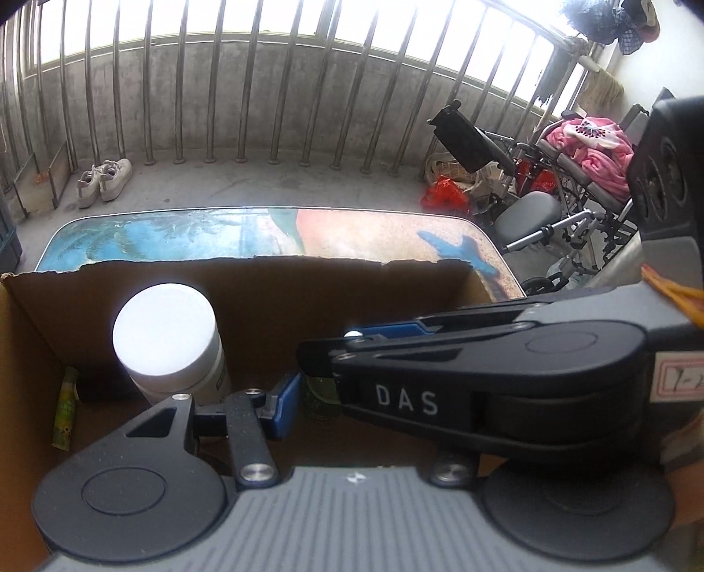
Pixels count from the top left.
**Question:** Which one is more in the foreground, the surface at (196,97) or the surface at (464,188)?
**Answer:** the surface at (196,97)

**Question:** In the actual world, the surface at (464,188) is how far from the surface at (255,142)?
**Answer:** 0.97 m

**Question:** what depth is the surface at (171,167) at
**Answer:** 1.22 m

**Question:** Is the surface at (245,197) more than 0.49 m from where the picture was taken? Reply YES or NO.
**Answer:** YES

